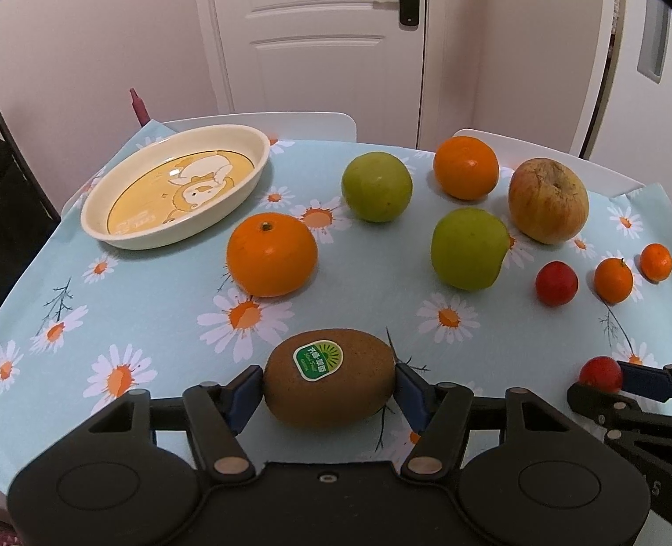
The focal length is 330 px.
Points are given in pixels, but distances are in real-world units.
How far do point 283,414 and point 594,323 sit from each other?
22.4 cm

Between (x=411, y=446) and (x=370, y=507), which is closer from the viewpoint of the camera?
(x=370, y=507)

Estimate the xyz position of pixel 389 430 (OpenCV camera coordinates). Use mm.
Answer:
(28, 79, 152)

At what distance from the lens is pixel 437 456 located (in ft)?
0.200

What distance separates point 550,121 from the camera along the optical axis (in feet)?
1.314

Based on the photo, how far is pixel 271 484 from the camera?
0.173 ft

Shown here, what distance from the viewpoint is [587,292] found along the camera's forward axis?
0.206m

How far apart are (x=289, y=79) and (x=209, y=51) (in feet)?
1.176

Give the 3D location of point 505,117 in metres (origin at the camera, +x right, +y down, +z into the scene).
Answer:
(0.403, -0.379, 0.645)

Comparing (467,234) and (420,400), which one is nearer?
(420,400)

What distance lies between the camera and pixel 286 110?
1198mm

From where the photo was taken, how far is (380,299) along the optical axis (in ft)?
0.683

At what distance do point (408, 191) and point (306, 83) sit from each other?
3.608 ft

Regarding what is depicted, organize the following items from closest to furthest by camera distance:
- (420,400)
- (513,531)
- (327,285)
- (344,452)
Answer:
(513,531) < (420,400) < (344,452) < (327,285)

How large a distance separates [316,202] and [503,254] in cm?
16.2

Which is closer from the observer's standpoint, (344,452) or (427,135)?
(344,452)

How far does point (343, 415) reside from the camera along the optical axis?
126mm

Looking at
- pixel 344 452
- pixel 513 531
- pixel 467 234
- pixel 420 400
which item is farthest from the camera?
pixel 467 234

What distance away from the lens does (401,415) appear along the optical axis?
0.157m

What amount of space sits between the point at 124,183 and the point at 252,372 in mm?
311

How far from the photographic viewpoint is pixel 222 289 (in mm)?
218

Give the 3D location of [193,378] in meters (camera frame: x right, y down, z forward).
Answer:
(-0.084, 0.061, 0.174)

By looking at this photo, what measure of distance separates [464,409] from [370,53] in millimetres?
1199
